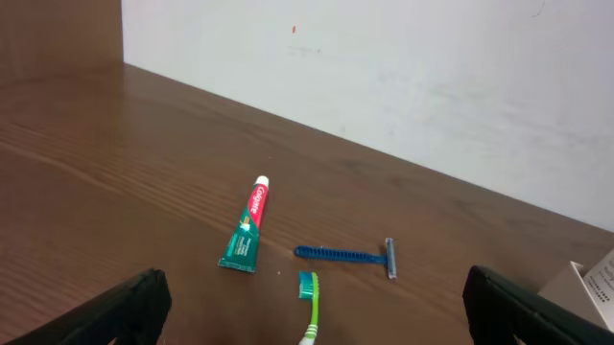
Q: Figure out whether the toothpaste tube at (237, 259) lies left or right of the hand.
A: left
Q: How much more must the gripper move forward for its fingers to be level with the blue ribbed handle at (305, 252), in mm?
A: 190
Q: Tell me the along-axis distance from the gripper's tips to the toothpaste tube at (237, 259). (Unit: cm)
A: 15.9
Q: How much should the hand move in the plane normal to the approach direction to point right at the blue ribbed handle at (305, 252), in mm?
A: left 4, down 149
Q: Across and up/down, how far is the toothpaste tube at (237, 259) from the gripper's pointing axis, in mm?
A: left 68, down 131
